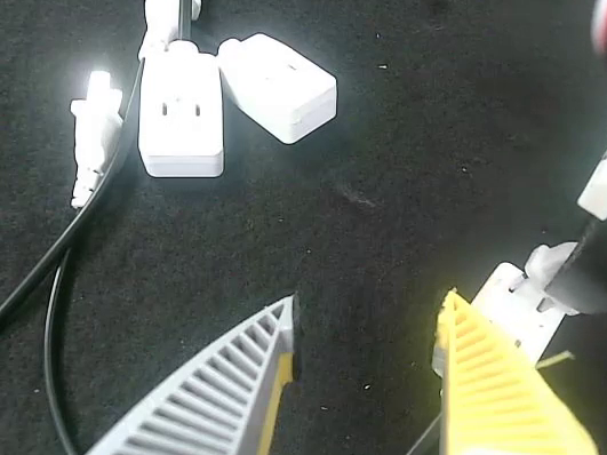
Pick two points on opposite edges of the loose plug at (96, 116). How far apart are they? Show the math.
True span ≈ 4.9 cm
Edges: (96, 71), (96, 188)
Span in pixels = 188 − 71 = 117 px
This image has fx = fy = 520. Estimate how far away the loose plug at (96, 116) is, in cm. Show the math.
Depth = focal length × true span ÷ span in pixels = 520 × 4.9 ÷ 117 = 21.8 cm
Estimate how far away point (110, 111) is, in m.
0.208
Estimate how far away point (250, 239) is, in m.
0.208
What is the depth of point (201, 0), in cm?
27.2
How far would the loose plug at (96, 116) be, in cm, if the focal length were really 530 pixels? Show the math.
Depth = focal length × true span ÷ span in pixels = 530 × 4.9 ÷ 117 = 22.2 cm
